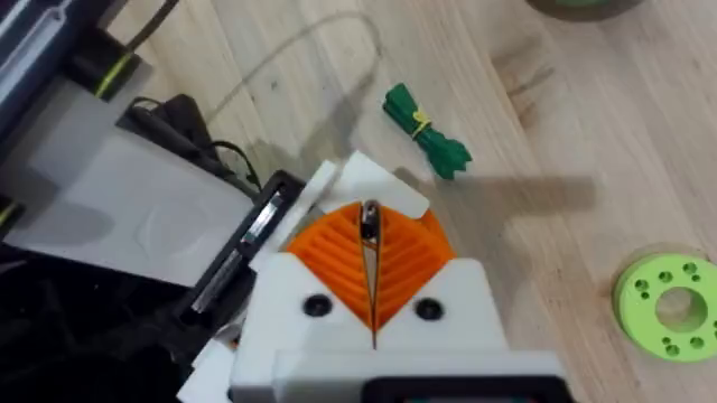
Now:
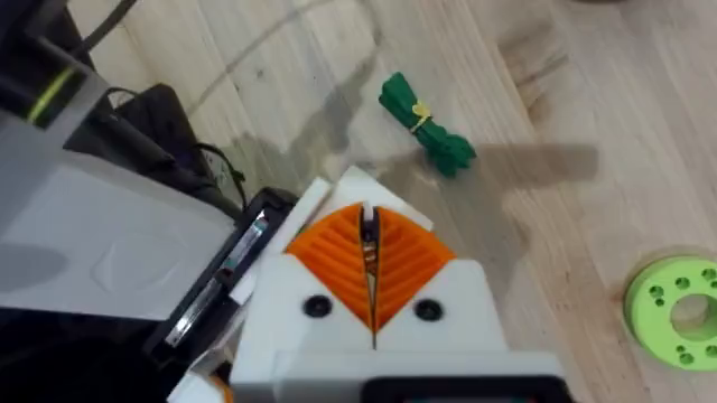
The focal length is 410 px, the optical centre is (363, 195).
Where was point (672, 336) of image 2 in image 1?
[658, 328]
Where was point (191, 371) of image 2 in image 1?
[213, 340]
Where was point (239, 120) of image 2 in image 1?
[253, 128]
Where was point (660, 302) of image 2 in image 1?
[645, 296]
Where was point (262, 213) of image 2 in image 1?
[278, 192]
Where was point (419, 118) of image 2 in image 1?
[419, 123]
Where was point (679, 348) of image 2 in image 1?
[665, 340]
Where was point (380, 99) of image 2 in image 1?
[383, 106]
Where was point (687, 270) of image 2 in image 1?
[669, 264]
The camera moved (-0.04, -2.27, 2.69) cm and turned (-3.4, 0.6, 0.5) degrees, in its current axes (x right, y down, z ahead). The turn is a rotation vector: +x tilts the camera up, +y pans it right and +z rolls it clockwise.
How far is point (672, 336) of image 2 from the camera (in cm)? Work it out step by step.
Match in image 1: (658, 328)
Lens distortion: small
Without the rotation = (658, 328) rotated by (3.4, -0.6, -0.5) degrees = (648, 298)
Parallax in y = 298 - 336 = -38 px
Pixels from centre = 298 - 195 = 103 px
Depth = (focal length * move down - pixels from centre * move ahead) / parallax = (410 * (-2.27) - 103 * 2.69) / (-38) = (-930.7 - 277.07) / (-38) = -1207.77 / (-38) = 31.8 cm
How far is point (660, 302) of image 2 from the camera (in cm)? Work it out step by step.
Match in image 1: (645, 296)
Lens distortion: small
Without the rotation = (645, 296) rotated by (3.4, -0.6, -0.5) degrees = (636, 268)
Parallax in y = 268 - 302 = -34 px
Pixels from centre = 268 - 195 = 73 px
Depth = (focal length * move down - pixels from centre * move ahead) / parallax = (410 * (-2.27) - 73 * 2.69) / (-34) = (-930.7 - 196.37) / (-34) = -1127.07 / (-34) = 33.1 cm
